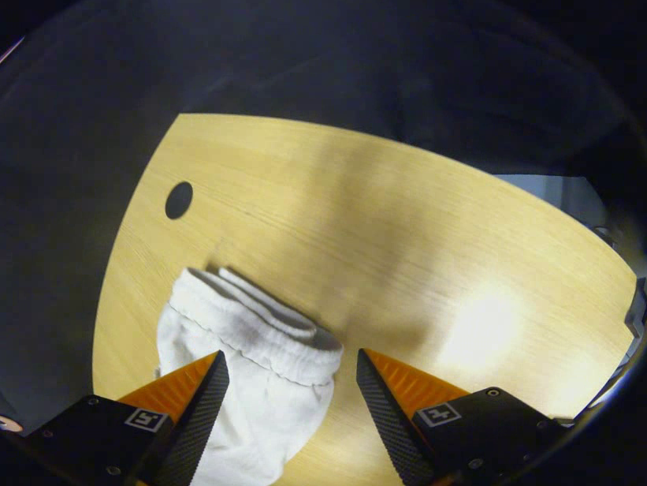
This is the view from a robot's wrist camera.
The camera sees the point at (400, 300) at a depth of 21 cm.
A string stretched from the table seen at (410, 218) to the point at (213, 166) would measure 25 cm.
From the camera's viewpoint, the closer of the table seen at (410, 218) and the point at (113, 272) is the table seen at (410, 218).
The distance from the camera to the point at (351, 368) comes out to 20 cm.
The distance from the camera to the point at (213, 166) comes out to 30 cm.
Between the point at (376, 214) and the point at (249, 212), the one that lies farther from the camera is the point at (249, 212).
